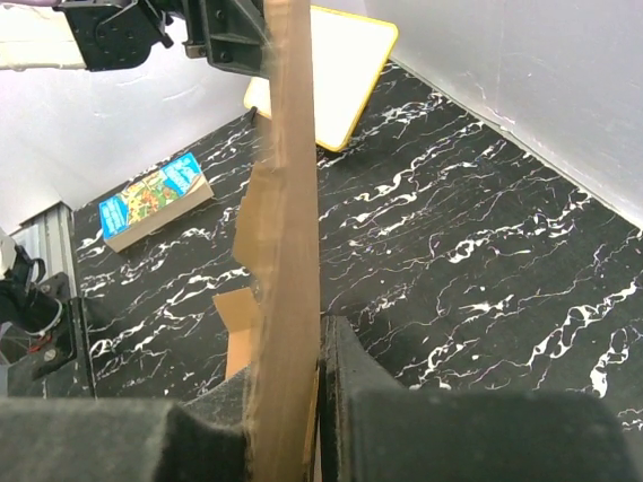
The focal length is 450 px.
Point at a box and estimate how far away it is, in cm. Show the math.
Pixel: (176, 189)
Opposite edges: (103, 230), (201, 173)
Size in the image = √((201 - 103)² + (230 - 173)²) = 113 px
Actual size ≈ 19.7 cm
Distance from the camera = focal length × actual size / size in the image = 450 × 19.7 / 113 = 78.5 cm
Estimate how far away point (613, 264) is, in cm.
51.2
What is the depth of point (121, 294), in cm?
70.6
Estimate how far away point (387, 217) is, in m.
0.647
